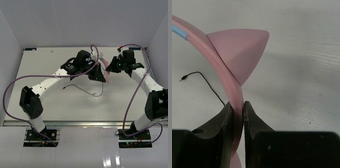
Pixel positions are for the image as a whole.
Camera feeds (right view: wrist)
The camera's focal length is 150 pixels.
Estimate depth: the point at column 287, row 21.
27.6 centimetres
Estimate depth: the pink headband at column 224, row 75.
10.9 centimetres
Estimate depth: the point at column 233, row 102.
11.8 centimetres
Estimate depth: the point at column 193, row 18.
39.6 centimetres
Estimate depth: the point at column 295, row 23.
26.9 centimetres
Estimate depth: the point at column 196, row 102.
42.1 centimetres
